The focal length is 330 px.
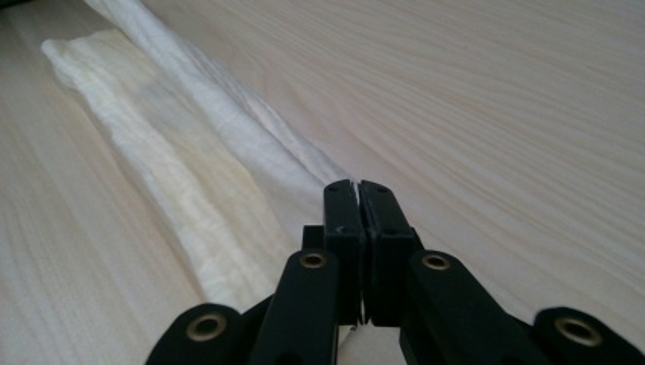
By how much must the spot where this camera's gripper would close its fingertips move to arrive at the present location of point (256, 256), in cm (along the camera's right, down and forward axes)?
(-3.9, 2.7, 3.7)

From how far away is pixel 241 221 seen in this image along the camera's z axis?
16.5 centimetres

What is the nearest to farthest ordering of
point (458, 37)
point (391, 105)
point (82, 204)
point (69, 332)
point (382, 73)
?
point (69, 332)
point (82, 204)
point (391, 105)
point (382, 73)
point (458, 37)

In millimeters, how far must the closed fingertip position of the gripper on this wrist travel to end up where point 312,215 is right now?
45

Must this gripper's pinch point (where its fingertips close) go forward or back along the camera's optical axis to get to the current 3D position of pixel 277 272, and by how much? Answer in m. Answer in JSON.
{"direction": "forward", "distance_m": 0.028}

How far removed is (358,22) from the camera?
283mm

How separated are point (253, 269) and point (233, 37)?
20.7 cm

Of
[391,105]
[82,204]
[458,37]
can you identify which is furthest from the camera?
[458,37]

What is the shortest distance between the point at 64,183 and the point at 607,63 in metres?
0.374

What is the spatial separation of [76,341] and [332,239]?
13.0cm

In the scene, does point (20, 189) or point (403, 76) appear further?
point (403, 76)

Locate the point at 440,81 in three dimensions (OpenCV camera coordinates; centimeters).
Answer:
(8.4, -7.1, 23.3)

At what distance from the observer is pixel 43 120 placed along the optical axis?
21.4 centimetres

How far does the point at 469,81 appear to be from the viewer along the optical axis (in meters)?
0.233

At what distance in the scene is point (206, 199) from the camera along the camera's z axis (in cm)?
17.2

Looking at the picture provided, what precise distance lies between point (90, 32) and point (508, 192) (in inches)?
13.47

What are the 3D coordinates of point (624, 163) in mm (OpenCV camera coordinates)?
(172, -11, 187)

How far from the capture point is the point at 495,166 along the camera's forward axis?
18.6cm

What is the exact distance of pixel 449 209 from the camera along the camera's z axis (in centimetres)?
17.0

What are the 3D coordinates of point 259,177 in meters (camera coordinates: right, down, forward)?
(-0.032, -0.003, 0.172)

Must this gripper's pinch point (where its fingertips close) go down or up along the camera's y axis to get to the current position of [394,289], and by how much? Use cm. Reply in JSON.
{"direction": "down", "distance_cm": 1.8}

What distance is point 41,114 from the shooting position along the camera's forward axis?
218 millimetres

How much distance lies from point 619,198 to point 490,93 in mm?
96

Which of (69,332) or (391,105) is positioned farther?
(391,105)

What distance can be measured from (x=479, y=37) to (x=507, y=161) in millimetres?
137

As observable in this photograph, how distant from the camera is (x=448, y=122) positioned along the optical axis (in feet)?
0.682

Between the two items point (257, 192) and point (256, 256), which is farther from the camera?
point (257, 192)
